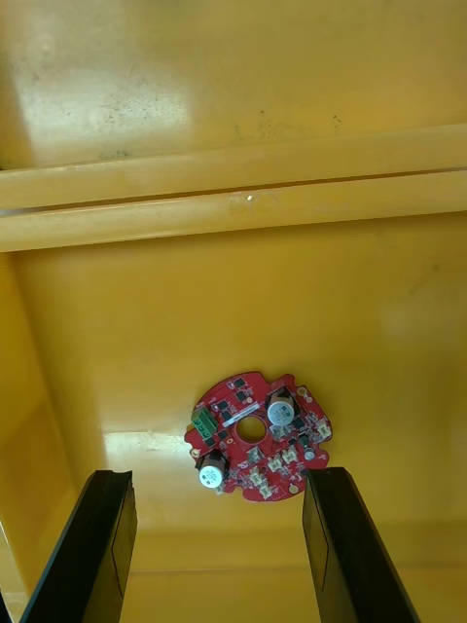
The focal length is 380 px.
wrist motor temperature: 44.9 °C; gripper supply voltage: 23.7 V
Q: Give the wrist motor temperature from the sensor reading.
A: 44.9 °C
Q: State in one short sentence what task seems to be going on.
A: The gripper seems to be lining up to pick up the red circuit board.
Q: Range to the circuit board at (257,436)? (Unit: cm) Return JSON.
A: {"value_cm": 25.2}
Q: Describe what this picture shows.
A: A roundish red circuit board with a hole in its middle lies on a yellow surface, with two dark gripper fingers reaching in from the bottom of the view.
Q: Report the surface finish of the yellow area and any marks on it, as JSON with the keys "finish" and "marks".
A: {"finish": "glossy", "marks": "small dark scuffs and specks"}
